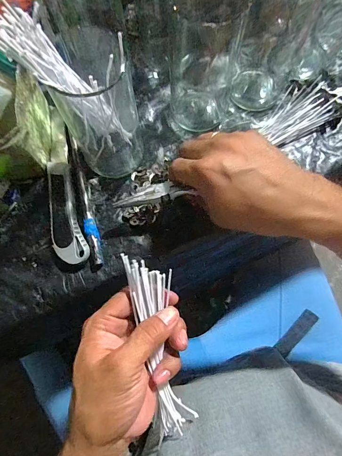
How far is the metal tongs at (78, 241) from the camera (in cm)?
31.6
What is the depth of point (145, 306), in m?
0.261
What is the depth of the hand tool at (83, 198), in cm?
32.8
